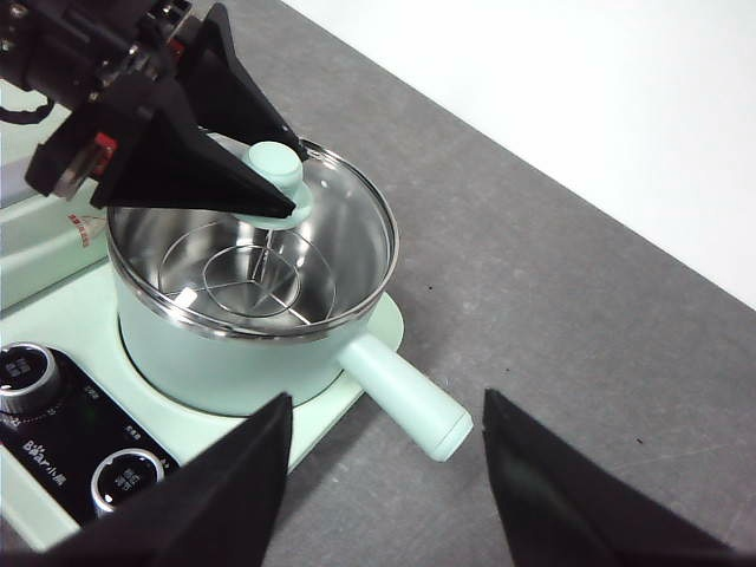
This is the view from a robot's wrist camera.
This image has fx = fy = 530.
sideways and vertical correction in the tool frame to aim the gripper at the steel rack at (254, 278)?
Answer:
86 mm left and 50 mm down.
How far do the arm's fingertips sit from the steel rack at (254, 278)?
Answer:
239 mm.
